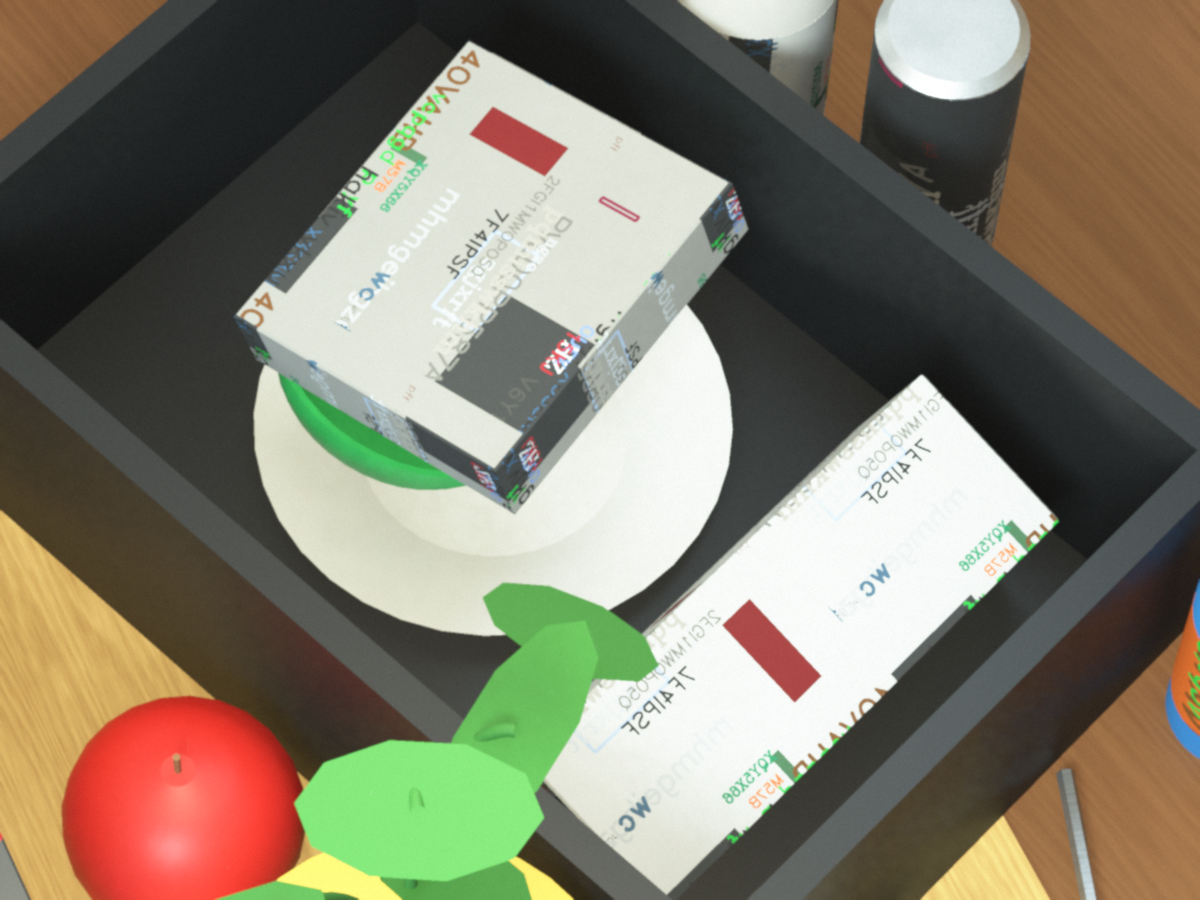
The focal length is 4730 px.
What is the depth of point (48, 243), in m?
1.638
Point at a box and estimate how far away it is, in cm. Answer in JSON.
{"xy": [492, 274], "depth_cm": 157.8}
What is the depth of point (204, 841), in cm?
152.4
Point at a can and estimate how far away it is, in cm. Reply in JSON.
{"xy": [948, 100], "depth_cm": 159.7}
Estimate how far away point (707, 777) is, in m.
1.532
